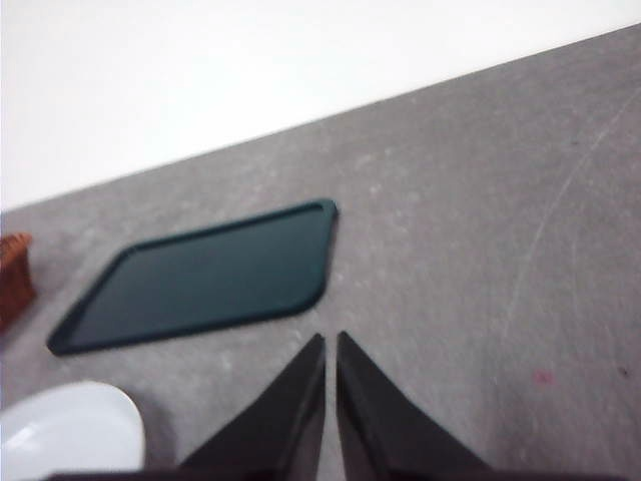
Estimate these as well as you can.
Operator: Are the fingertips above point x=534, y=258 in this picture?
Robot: no
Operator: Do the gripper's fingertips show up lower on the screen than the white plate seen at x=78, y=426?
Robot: no
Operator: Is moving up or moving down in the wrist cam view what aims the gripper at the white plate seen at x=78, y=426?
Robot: down
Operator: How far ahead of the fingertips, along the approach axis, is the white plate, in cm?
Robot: 13.9
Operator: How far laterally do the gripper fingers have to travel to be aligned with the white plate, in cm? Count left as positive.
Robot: 17.2
